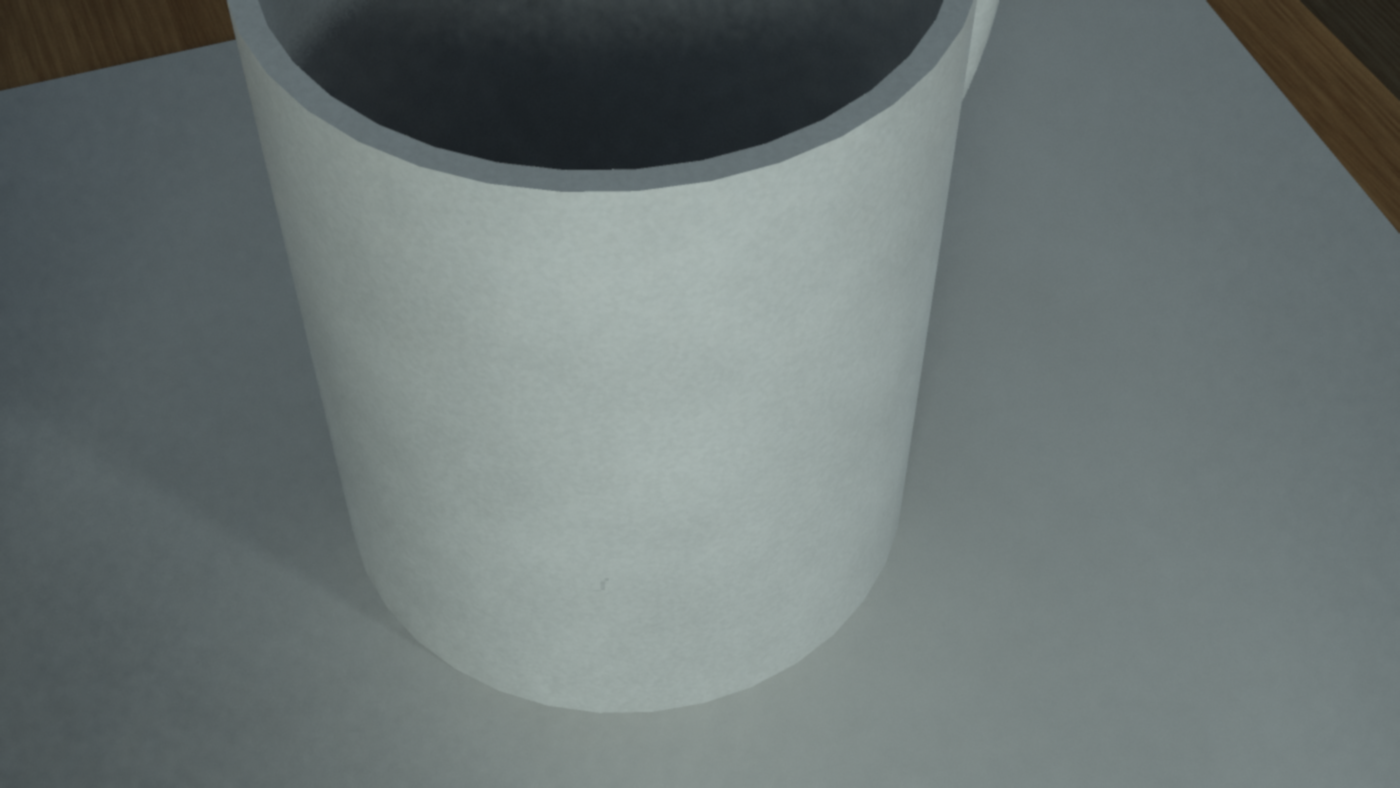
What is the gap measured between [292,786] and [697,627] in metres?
0.06

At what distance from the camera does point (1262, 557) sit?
273 millimetres

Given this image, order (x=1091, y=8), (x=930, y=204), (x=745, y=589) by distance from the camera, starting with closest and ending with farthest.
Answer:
(x=930, y=204) < (x=745, y=589) < (x=1091, y=8)

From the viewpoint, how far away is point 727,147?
0.28 meters

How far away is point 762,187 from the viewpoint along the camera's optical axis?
18.4 centimetres

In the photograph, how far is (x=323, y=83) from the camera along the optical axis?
0.24 meters

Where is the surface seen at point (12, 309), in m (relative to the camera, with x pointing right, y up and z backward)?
(-0.111, 0.014, -0.302)

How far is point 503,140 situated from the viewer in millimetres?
276

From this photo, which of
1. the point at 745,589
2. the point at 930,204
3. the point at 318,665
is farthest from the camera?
the point at 318,665

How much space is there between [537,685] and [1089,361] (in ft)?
0.34

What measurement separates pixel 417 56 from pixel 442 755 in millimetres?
94

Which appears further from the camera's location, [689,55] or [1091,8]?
[1091,8]

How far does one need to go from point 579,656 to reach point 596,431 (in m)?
0.05

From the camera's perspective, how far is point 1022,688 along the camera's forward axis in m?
0.26

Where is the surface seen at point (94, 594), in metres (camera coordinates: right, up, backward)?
(-0.086, -0.029, -0.268)

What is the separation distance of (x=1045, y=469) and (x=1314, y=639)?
0.05 metres

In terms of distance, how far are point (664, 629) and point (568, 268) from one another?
0.225 feet

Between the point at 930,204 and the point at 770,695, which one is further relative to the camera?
the point at 770,695

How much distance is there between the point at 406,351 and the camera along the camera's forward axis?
207 millimetres

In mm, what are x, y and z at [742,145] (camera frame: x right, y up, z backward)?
(6, 37, -277)

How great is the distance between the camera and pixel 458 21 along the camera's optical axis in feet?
0.84

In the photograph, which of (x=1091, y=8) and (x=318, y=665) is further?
(x=1091, y=8)

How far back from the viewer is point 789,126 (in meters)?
0.27
